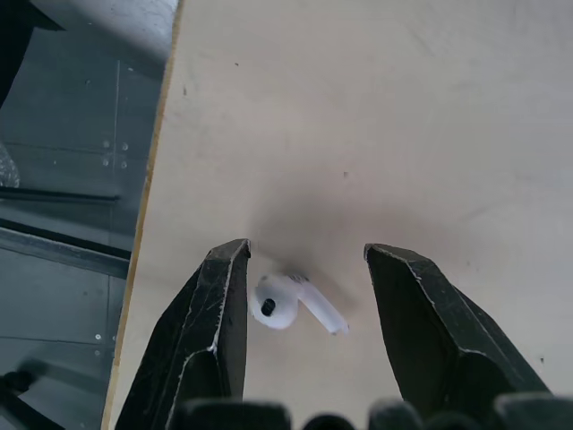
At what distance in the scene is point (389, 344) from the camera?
3.25 inches

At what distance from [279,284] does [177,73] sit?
6.8 centimetres

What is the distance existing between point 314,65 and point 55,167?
2.968 ft

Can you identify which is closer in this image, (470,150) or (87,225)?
(470,150)

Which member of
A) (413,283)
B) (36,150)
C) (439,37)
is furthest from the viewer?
(36,150)

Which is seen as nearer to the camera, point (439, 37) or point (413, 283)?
point (413, 283)

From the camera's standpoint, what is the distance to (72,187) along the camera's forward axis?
2.702 feet

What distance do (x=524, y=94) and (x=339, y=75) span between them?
0.057 meters

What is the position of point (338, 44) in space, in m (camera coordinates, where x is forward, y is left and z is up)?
(0.103, -0.015, 0.051)

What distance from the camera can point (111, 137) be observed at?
0.815 m

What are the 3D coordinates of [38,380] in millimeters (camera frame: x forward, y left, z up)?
(857, 619, -406)

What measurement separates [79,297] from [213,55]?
0.910 metres

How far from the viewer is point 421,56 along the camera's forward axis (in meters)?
0.103

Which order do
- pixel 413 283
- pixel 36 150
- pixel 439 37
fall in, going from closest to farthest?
1. pixel 413 283
2. pixel 439 37
3. pixel 36 150

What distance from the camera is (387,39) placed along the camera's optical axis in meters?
0.103

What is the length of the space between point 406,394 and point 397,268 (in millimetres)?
27

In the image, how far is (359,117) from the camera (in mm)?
106

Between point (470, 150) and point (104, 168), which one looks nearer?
point (470, 150)

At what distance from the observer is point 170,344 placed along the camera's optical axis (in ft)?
0.196

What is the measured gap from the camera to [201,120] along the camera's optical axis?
0.343 feet

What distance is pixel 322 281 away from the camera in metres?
0.109

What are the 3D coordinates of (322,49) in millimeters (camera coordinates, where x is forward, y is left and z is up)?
(103, -10, 49)

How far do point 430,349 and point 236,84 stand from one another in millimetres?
85
